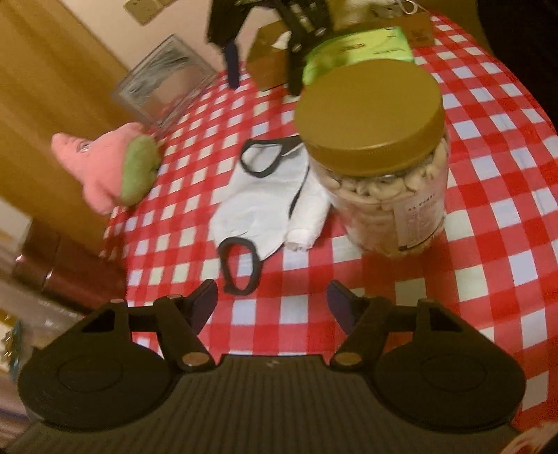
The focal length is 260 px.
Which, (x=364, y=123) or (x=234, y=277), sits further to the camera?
(x=234, y=277)

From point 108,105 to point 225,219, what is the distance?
0.533 metres

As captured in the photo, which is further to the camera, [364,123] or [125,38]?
[125,38]

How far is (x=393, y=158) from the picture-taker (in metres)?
0.110

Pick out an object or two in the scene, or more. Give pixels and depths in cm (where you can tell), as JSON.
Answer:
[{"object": "green pack", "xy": [356, 49], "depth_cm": 22.6}, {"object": "clear glass box", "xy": [164, 80]}, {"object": "mask", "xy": [265, 203], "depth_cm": 26.9}]

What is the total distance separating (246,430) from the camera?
3.7 centimetres

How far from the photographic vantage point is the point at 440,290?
0.548ft

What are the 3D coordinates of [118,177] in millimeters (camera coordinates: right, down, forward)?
(-268, -76, 391)

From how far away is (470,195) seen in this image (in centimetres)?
18.5

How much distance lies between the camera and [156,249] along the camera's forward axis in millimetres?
353

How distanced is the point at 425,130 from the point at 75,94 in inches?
27.08

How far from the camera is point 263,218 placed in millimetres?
263

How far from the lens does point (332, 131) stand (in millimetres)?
123

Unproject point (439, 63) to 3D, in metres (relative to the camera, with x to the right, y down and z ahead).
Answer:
(0.248, -0.234, 0.271)

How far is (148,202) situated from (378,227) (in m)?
0.401

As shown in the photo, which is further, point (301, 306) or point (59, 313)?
point (59, 313)

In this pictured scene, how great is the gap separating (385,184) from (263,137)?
0.254 m

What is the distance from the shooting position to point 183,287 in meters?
0.285
